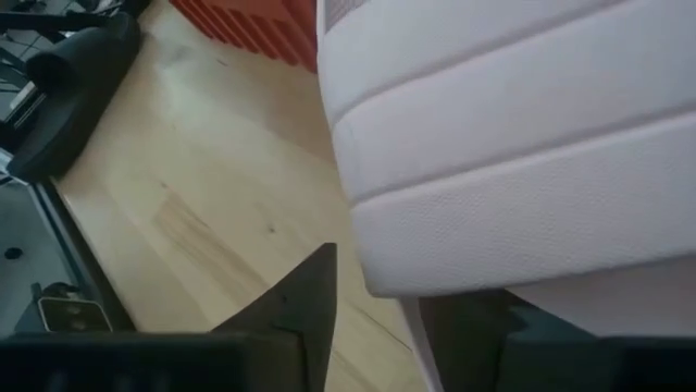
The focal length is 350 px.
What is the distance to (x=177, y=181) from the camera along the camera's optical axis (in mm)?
339

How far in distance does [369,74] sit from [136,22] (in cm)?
58.7

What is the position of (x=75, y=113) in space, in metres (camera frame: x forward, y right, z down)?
(0.439, -0.339, -0.102)

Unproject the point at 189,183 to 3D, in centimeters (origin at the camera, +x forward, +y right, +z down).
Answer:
(33.0, -14.6, -1.1)

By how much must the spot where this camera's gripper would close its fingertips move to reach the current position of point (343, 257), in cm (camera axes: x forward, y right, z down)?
(12.2, -1.3, 2.2)

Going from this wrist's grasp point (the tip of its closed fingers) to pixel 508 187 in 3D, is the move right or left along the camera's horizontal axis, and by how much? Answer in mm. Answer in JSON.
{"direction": "right", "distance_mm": 21}

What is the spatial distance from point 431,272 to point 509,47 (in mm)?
50

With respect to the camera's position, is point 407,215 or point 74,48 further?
point 74,48

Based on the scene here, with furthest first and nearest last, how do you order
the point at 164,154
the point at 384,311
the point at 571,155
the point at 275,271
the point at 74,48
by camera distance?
1. the point at 74,48
2. the point at 164,154
3. the point at 275,271
4. the point at 384,311
5. the point at 571,155

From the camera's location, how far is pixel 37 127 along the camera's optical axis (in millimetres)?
450

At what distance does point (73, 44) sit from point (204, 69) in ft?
0.650

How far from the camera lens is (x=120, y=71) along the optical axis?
0.482 meters

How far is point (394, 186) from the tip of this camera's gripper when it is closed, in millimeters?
37

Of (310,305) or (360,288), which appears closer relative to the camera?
(310,305)

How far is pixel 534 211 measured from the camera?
0.068 meters

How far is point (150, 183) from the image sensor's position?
0.357 m

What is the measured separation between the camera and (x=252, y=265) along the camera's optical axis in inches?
10.22

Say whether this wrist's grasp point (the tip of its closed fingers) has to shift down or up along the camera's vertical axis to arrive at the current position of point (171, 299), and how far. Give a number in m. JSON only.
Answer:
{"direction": "down", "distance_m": 0.064}

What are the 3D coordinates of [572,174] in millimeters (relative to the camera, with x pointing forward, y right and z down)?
(66, 42, -4)

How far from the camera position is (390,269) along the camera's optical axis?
0.081m

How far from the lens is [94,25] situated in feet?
1.664

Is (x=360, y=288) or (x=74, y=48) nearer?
(x=360, y=288)

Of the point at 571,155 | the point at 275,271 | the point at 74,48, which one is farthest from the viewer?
the point at 74,48

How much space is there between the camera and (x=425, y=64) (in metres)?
0.074

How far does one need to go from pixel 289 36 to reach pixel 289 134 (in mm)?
77

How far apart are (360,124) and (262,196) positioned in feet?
0.709
